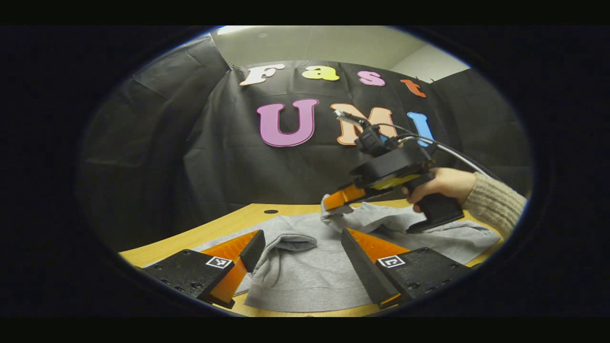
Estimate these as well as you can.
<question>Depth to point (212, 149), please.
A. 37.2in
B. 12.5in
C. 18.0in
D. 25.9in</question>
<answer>D</answer>
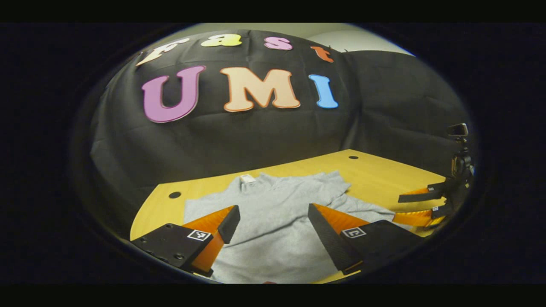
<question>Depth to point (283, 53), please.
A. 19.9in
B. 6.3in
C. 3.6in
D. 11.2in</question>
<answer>A</answer>
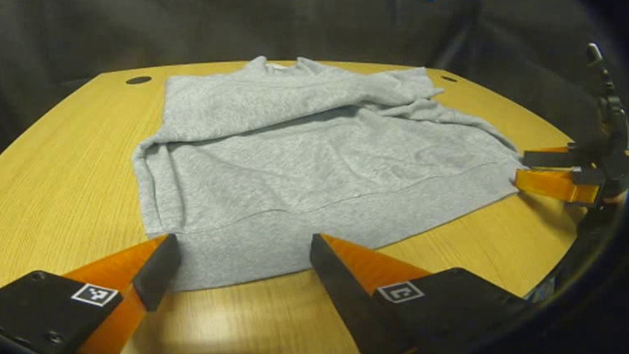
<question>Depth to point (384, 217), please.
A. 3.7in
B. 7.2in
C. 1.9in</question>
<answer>B</answer>
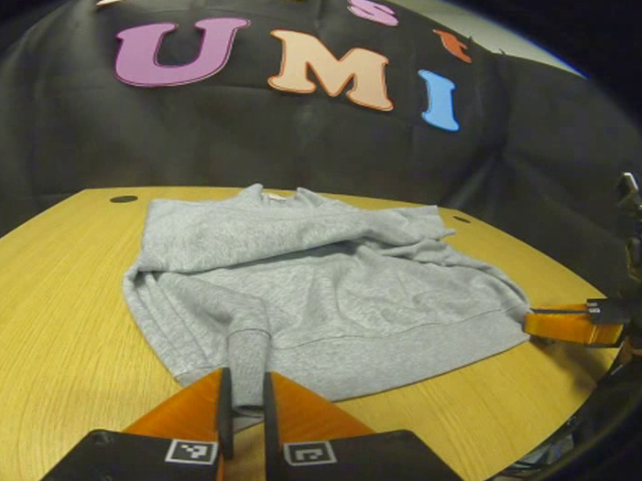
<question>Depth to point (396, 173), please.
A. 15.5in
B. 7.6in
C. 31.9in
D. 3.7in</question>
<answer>C</answer>
